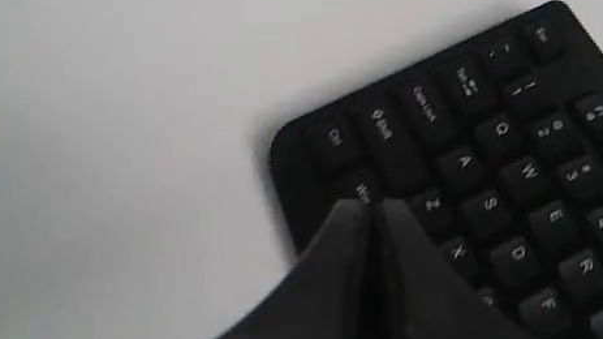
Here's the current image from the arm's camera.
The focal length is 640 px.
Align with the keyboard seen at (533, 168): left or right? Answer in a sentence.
The side of the gripper that the keyboard seen at (533, 168) is on is the right.

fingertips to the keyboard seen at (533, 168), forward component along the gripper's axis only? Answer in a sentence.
Measured along the approach axis, the fingertips are short of the keyboard seen at (533, 168) by 0.115 meters.

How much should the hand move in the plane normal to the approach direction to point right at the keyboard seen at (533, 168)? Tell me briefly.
Go 0.064 meters to the right and 0.034 meters down.

